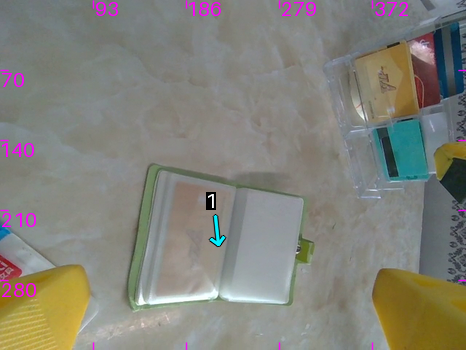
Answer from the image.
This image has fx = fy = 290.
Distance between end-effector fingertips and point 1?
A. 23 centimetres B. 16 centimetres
B. 16 centimetres

